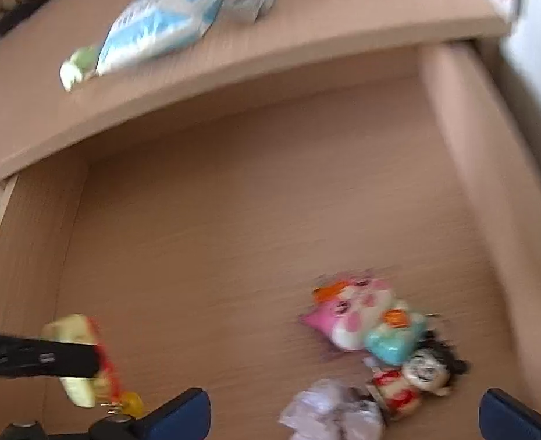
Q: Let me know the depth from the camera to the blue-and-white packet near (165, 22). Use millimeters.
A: Around 291 mm.
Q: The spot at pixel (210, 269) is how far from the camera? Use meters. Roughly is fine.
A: Around 0.35 m.
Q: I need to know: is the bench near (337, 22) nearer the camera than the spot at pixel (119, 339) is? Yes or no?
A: Yes.
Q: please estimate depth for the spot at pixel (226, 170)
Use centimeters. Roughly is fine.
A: Around 40 cm.
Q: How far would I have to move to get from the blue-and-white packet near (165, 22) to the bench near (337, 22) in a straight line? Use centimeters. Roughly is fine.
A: Around 12 cm.
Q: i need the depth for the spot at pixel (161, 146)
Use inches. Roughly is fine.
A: Around 17 in.
